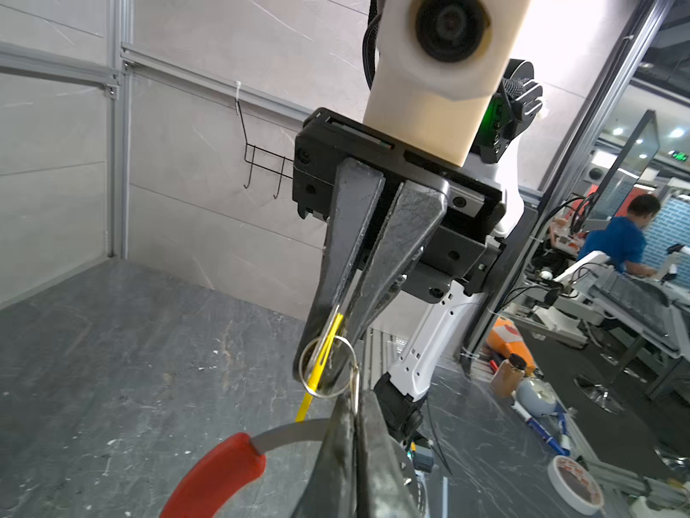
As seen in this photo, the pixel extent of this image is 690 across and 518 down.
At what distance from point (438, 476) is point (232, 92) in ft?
2.756

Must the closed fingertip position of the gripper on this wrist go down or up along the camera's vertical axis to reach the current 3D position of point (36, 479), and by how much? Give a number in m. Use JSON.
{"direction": "down", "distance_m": 0.210}

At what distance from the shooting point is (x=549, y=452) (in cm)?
65.1

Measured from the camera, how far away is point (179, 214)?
79.8cm

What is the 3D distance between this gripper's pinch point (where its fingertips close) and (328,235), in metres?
0.057

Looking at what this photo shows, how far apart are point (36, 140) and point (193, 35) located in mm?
360

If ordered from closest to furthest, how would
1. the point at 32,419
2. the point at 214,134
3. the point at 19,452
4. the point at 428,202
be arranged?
1. the point at 428,202
2. the point at 19,452
3. the point at 32,419
4. the point at 214,134

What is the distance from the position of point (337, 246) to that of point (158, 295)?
0.767m

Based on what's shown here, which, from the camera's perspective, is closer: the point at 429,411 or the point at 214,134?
the point at 429,411

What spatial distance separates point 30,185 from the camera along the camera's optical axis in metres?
0.583

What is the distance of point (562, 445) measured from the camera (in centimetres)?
66.2

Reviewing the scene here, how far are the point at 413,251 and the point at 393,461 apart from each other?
63 mm

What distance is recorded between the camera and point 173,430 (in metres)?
0.483

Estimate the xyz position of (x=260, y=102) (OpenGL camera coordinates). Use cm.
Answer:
(-18.8, 32.7, -64.2)

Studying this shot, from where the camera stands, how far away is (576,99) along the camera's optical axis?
57.8cm

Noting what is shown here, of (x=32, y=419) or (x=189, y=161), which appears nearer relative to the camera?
(x=32, y=419)

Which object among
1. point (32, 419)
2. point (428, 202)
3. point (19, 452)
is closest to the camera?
point (428, 202)

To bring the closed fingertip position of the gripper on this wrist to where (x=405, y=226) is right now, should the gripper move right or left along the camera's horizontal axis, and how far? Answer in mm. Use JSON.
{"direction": "right", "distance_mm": 20}

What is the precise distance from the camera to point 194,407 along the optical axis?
0.524 m

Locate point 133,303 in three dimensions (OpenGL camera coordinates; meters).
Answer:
(-0.475, -0.092, -0.679)

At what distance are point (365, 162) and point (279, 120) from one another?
637mm

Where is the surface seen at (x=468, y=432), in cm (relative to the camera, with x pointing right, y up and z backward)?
(27.4, -35.4, -64.0)

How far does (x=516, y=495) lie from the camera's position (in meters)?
0.548

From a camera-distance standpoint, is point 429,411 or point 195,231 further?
point 195,231

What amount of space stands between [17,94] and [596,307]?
1.258 meters

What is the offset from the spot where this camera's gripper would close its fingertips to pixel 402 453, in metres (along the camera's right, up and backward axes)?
(0.083, -0.219, -0.338)

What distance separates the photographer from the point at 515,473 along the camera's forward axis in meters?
0.584
